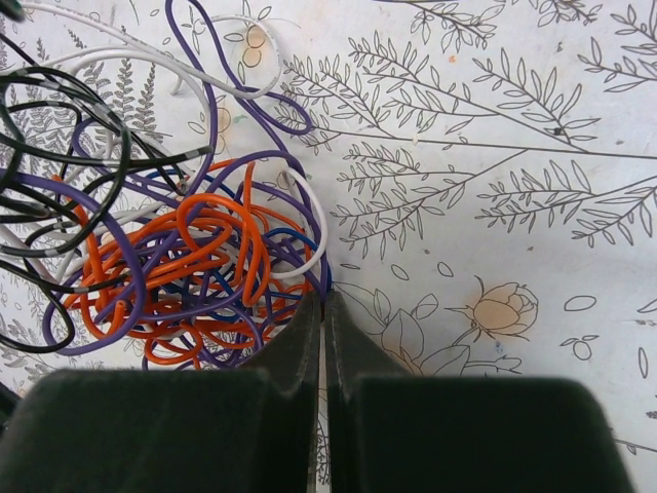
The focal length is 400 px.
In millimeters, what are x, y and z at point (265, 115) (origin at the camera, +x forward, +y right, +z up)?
(158, -25, 53)

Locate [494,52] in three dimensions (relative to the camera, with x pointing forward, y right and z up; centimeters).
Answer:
(12.1, 5.0, 6.0)

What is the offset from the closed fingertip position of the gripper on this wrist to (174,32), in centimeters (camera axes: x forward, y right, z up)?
(2.5, -6.6, 11.5)

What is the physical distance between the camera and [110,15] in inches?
7.57

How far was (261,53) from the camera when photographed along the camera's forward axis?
157 millimetres

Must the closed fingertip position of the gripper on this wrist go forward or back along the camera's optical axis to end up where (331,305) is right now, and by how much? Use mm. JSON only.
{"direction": "back", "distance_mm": 21}

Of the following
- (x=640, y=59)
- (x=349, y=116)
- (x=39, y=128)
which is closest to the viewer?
(x=640, y=59)

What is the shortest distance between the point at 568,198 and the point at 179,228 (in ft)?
0.372

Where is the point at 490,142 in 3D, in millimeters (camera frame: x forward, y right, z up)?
(124, 50, 34)

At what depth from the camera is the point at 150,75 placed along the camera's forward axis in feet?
0.604

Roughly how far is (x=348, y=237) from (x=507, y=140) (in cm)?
6.1

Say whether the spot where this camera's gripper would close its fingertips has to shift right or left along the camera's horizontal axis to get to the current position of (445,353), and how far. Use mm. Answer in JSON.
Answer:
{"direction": "right", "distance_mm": 41}

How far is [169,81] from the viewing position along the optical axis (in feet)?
0.588

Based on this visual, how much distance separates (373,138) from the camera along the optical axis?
140 millimetres

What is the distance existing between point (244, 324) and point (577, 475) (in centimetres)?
11.1

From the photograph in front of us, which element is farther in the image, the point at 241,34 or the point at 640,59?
the point at 241,34

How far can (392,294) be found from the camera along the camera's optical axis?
143 millimetres

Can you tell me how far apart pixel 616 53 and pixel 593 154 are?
2.7 cm

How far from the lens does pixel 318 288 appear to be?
5.56 inches

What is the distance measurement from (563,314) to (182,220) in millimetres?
115

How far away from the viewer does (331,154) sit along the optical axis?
0.148 metres

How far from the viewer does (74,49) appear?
20.6 centimetres

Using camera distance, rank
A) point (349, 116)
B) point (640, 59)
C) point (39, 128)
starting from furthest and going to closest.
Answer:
point (39, 128)
point (349, 116)
point (640, 59)

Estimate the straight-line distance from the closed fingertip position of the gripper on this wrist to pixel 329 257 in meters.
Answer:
0.017

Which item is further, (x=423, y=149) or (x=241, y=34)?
(x=241, y=34)

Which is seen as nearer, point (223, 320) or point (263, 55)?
point (223, 320)

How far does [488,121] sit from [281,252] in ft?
0.254
